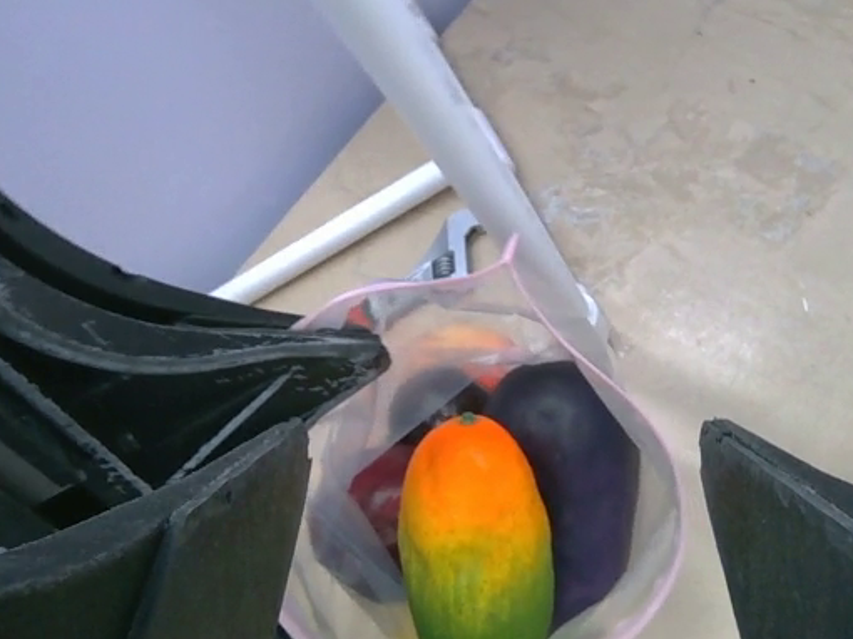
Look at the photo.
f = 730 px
The side of the gripper that the purple eggplant at (x=546, y=405) is on is the right.
Along the gripper's pointing direction, the purple eggplant at (x=546, y=405) lies ahead of the fingertips by 4.1in.
